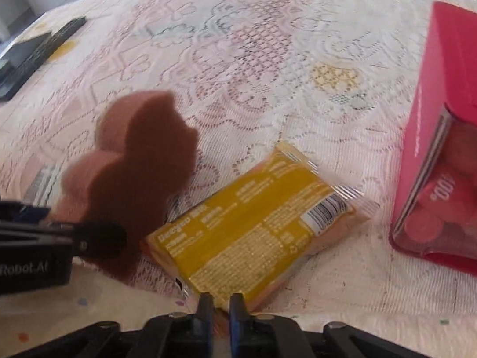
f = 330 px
### Give me a length estimate for the unplaced yellow packet seen at 253,234. A rough figure will do.
approx. 11 cm

### Give me the range from the camera to the unplaced yellow packet seen at 253,234. A rough figure will do.
approx. 18 cm

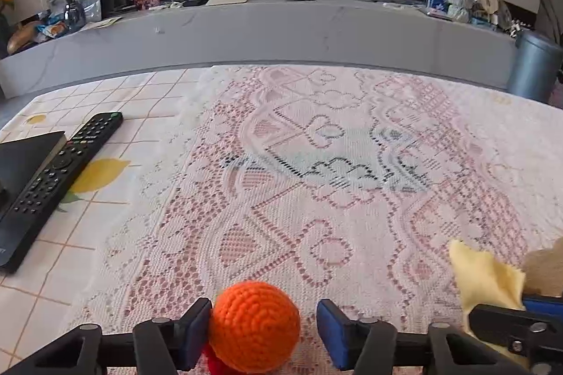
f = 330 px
### Give me the range from the camera to the black flat box seen at 13,162. A rough figure will do.
approx. 29 cm

